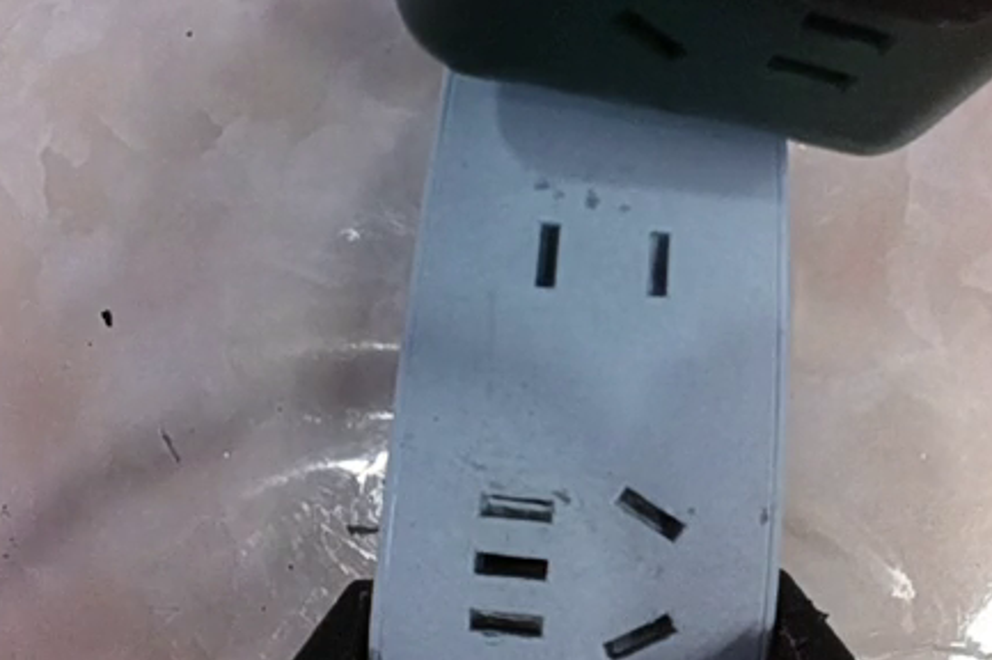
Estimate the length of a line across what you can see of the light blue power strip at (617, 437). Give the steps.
Physical size: about 4.2 cm
Edges: (397, 416), (780, 454)
Apparent size = sqrt((780 - 397)^2 + (454 - 416)^2) = 385 px
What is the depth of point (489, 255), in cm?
9.2
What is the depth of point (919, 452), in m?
0.108
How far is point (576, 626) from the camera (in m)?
0.077
